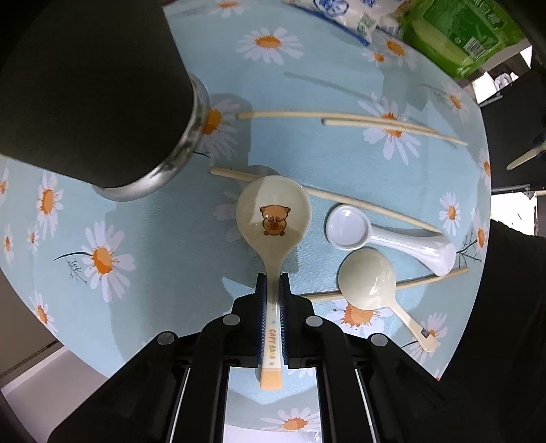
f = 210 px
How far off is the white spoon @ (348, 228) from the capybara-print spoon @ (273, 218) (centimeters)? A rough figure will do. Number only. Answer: 5
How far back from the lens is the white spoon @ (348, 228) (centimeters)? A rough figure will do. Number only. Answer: 14
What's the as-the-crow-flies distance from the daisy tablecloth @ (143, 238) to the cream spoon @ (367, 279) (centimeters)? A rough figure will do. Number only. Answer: 16
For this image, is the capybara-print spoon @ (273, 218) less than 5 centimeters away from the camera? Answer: no
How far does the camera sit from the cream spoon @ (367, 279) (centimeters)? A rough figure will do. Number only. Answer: 13
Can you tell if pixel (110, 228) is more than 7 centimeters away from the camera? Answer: yes
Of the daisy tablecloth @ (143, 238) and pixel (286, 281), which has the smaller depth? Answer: pixel (286, 281)
